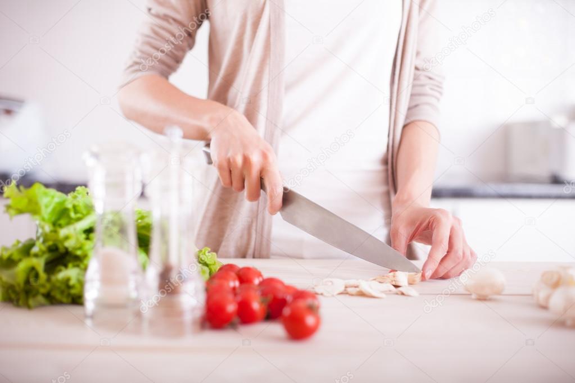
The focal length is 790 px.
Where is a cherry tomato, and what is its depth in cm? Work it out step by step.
Pixel: (300, 319)
Endpoints: (299, 299), (301, 338)
Size in the image = √((301 - 299)² + (338 - 299)²) = 39 px
Real size ≈ 3.9 cm
Depth = focal length · real size / size in the image = 790 · 3.9 / 39 = 79.0 cm
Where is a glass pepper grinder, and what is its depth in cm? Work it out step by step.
Pixel: (173, 247)
Endpoints: (171, 127), (175, 335)
Size in the image = √((175 - 171)² + (335 - 127)²) = 208 px
Real size ≈ 21.0 cm
Depth = focal length · real size / size in the image = 790 · 21.0 / 208 = 79.8 cm
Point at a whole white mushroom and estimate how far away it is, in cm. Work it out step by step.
Pixel: (485, 283)
Endpoints: (465, 288), (504, 278)
Size in the image = √((504 - 465)² + (288 - 278)²) = 40 px
Real size ≈ 4.7 cm
Depth = focal length · real size / size in the image = 790 · 4.7 / 40 = 92.8 cm
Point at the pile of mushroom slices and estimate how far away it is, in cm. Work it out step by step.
Pixel: (371, 286)
Endpoints: (313, 288), (420, 280)
Size in the image = √((420 - 313)² + (288 - 280)²) = 107 px
Real size ≈ 13.0 cm
Depth = focal length · real size / size in the image = 790 · 13.0 / 107 = 96.0 cm
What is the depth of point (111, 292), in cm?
81.0
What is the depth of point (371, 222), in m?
1.291
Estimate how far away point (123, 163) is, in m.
0.816
